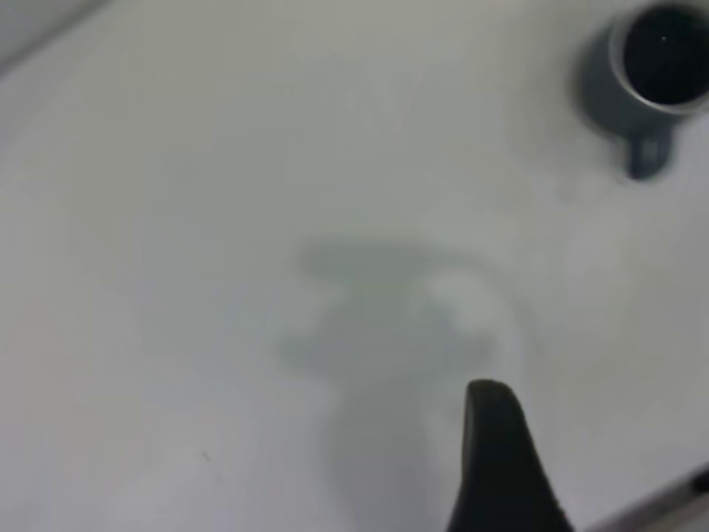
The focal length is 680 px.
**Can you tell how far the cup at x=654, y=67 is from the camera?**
approx. 48.6 centimeters

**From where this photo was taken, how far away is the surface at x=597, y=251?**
approx. 53.6 centimeters

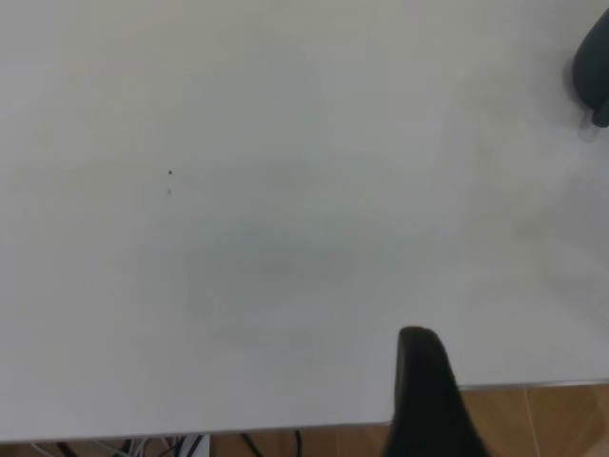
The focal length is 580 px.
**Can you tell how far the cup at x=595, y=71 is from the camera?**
approx. 55.5 centimeters

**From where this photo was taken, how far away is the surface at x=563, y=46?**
approx. 62.3 centimeters

